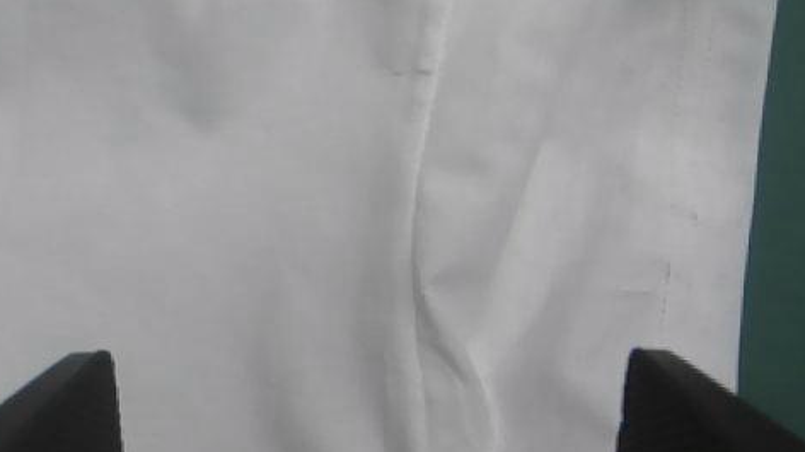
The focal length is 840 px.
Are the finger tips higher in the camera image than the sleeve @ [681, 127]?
No
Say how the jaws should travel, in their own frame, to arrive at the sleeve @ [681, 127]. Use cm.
Right 8.3 cm / up 1.1 cm / forward 10.8 cm
